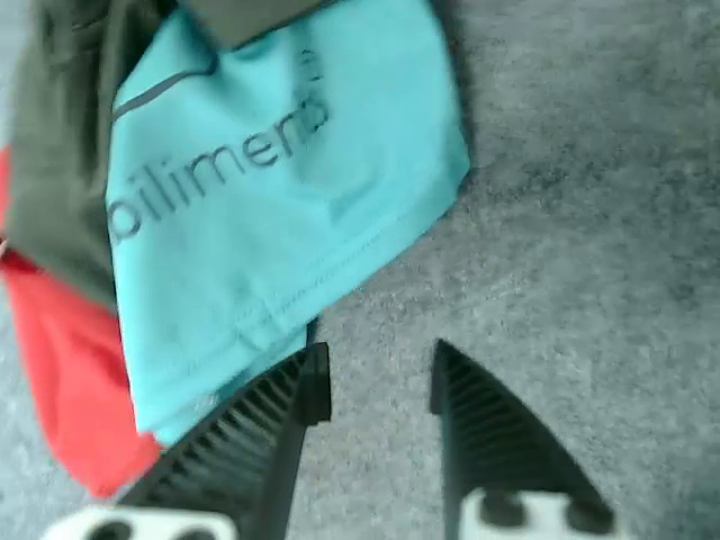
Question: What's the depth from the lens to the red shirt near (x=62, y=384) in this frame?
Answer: 223 millimetres

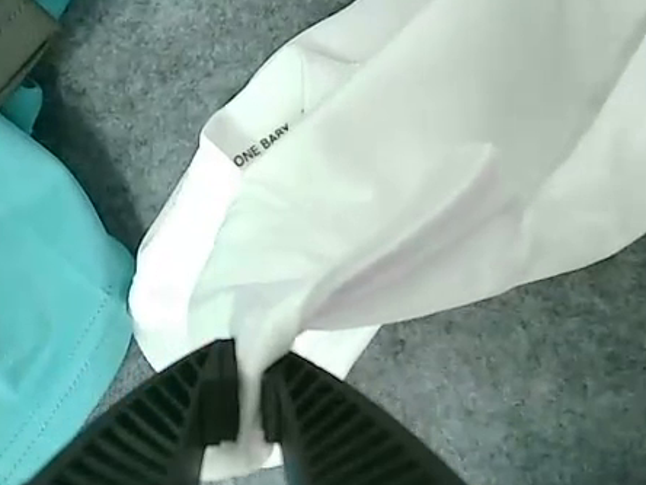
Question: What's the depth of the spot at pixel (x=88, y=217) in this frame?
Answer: 222 millimetres

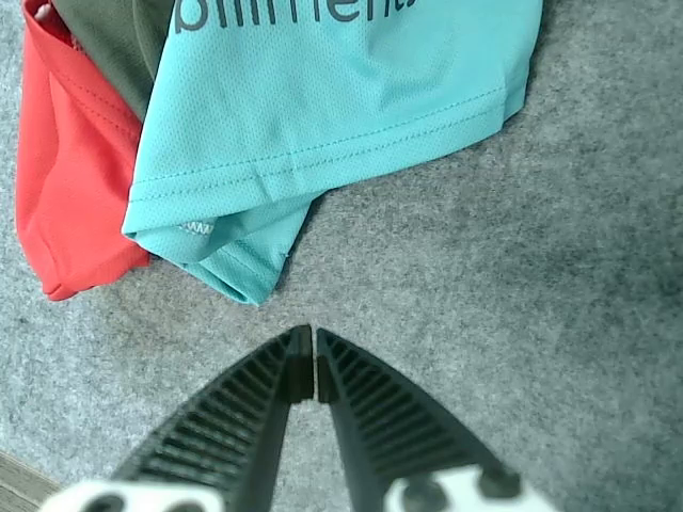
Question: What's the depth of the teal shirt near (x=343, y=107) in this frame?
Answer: 175 millimetres

